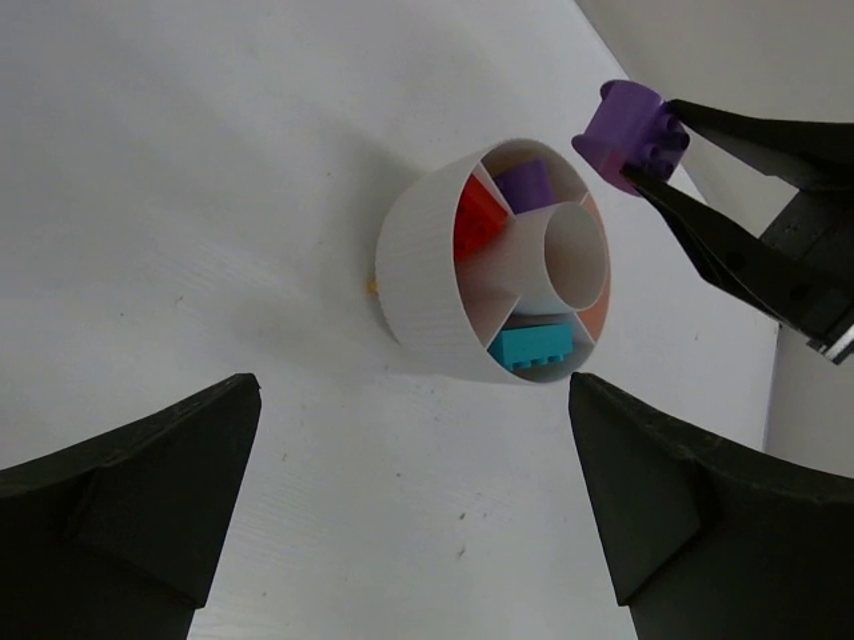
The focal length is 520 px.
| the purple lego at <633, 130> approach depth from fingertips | 0.149m |
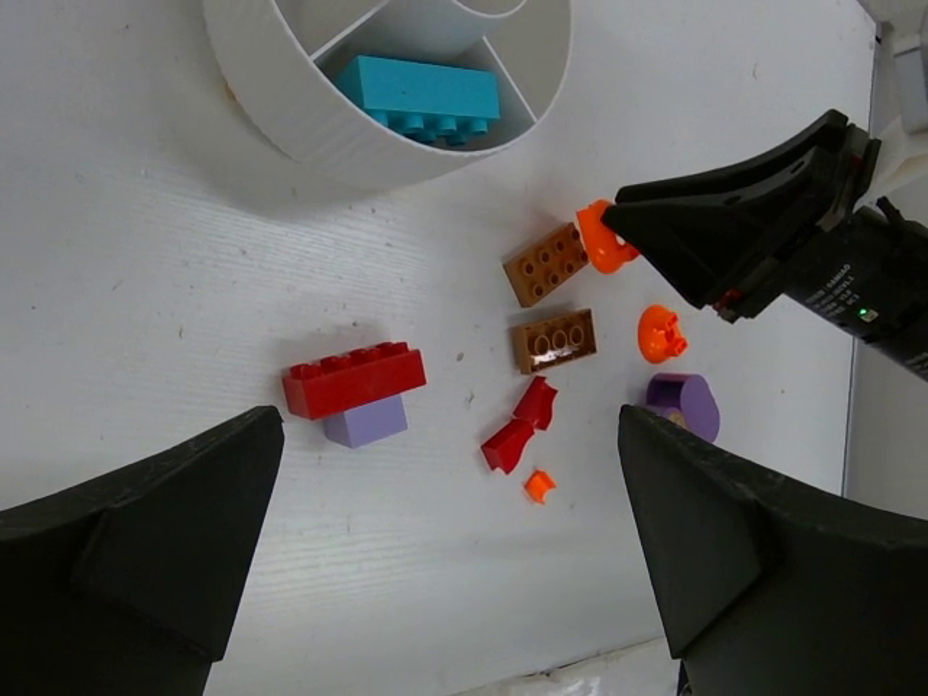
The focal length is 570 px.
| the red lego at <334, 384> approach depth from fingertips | 0.075m |
